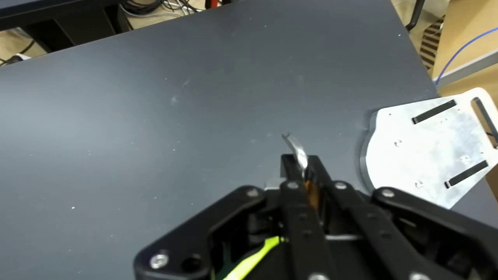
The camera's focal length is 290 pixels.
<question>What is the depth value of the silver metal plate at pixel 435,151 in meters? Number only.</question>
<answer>0.460</answer>
